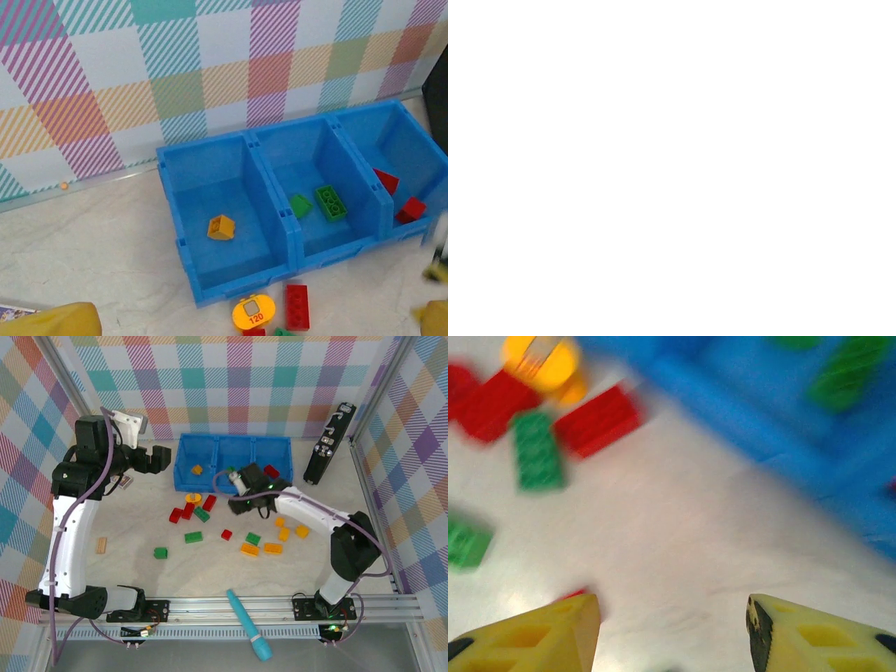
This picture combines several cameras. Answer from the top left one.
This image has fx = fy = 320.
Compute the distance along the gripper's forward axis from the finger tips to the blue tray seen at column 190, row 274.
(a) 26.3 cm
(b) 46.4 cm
(a)

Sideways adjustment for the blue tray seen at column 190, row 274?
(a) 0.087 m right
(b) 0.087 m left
(b)

